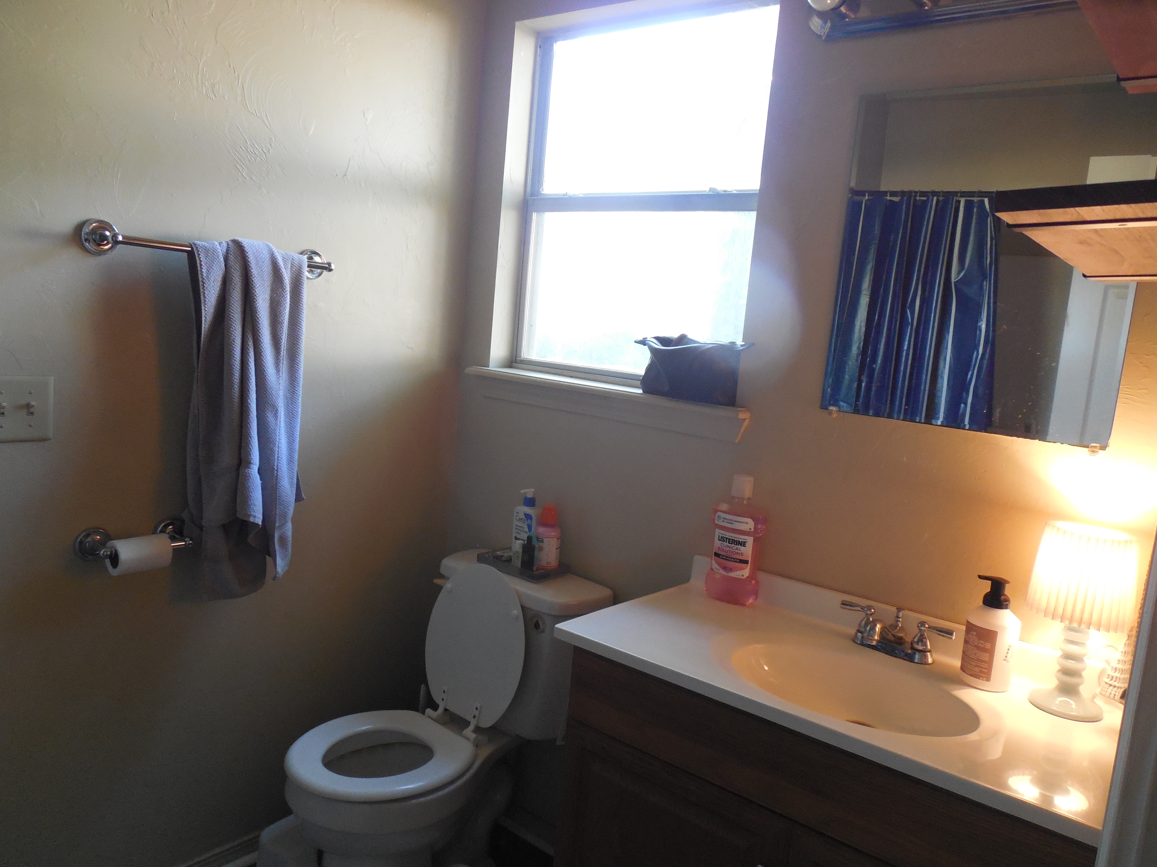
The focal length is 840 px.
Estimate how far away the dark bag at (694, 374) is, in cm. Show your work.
Opposite edges: (635, 342), (740, 356)
Physical size ~ 24.3 cm
Size in the image = sqrt((740 - 635)**2 + (356 - 342)**2) = 106 px
Distance = focal length * physical size / size in the image = 840 * 24.3 / 106 = 192.6 cm
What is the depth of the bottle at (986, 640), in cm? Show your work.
Opposite edges: (1002, 577), (982, 690)
Physical size ~ 19.8 cm
Size in the image = sqrt((1002 - 982)**2 + (690 - 577)**2) = 115 px
Distance = focal length * physical size / size in the image = 840 * 19.8 / 115 = 144.6 cm
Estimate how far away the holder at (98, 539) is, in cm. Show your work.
Opposite edges: (72, 547), (184, 532)
Physical size ~ 22.4 cm
Size in the image = sqrt((184 - 72)**2 + (547 - 532)**2) = 113 px
Distance = focal length * physical size / size in the image = 840 * 22.4 / 113 = 166.5 cm
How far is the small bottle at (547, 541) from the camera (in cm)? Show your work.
Opposite edges: (548, 504), (547, 570)
Physical size ~ 16.5 cm
Size in the image = sqrt((548 - 547)**2 + (570 - 504)**2) = 66 px
Distance = focal length * physical size / size in the image = 840 * 16.5 / 66 = 210.0 cm
